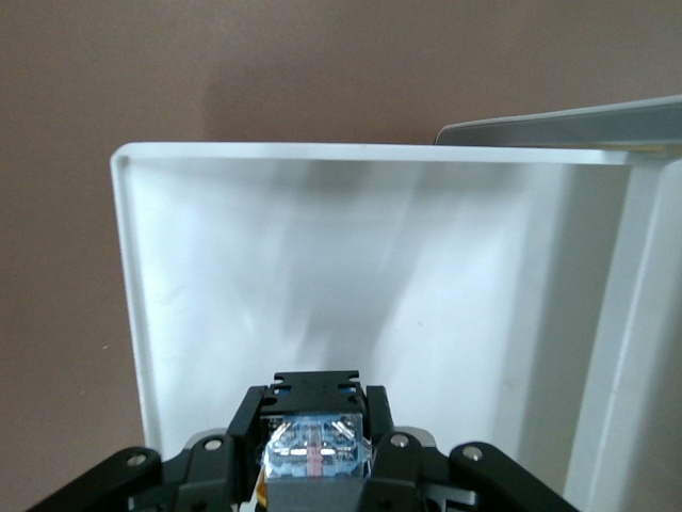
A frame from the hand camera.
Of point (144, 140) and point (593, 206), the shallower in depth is point (593, 206).
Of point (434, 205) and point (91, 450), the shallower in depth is point (434, 205).
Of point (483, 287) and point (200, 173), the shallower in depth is point (200, 173).
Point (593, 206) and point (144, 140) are 9 inches apart.
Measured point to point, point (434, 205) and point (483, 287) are 2 inches apart.
